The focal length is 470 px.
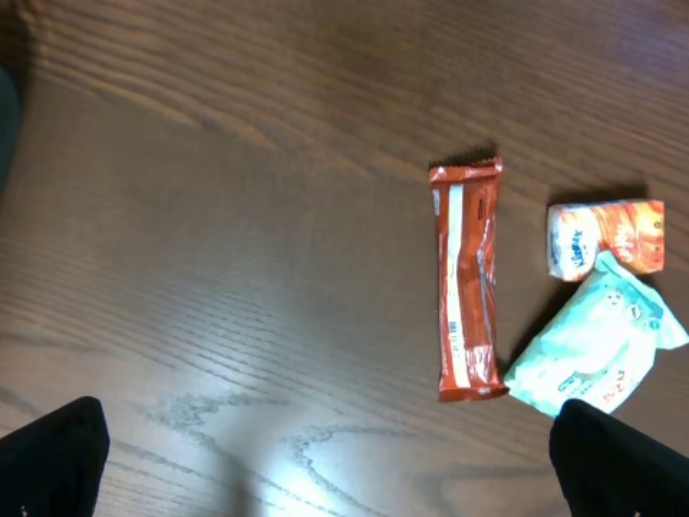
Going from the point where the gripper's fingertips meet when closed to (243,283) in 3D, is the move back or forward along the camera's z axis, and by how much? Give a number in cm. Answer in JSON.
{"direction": "forward", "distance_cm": 25.8}

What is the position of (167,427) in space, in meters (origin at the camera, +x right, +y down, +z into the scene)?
(-0.139, 0.132, 0.359)

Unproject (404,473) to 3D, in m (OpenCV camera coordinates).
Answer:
(0.047, 0.172, 0.374)

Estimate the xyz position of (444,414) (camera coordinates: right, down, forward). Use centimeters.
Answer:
(7.9, 12.3, 37.2)

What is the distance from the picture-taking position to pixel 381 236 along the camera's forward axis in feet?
1.171

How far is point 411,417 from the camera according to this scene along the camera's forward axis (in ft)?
1.214

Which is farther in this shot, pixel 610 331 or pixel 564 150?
pixel 564 150

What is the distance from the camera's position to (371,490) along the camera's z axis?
37.3cm

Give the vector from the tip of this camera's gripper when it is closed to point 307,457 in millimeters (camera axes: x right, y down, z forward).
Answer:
(-25, 124, 273)

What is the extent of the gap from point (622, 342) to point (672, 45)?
0.750 feet

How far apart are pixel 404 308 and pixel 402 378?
0.056 metres

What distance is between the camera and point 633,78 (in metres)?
0.358

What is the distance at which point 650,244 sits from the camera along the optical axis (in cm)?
33.7

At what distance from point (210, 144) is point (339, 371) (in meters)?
0.199

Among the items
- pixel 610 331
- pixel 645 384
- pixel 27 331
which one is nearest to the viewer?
pixel 610 331

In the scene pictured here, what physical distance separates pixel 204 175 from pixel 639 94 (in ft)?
1.100

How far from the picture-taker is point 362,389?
36.6 cm

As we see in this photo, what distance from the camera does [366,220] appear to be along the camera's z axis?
355 mm

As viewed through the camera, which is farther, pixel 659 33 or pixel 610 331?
pixel 659 33

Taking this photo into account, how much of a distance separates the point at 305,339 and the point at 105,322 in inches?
6.04

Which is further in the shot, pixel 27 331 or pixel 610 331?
pixel 27 331

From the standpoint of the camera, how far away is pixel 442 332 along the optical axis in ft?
1.187

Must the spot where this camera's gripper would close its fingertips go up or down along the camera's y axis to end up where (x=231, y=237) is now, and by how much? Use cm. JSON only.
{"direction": "up", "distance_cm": 5.0}

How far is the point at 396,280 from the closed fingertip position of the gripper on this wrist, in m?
0.269

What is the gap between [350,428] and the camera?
368 mm

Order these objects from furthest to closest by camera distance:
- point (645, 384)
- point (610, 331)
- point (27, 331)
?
point (645, 384) > point (27, 331) > point (610, 331)

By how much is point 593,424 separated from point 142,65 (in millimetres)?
361
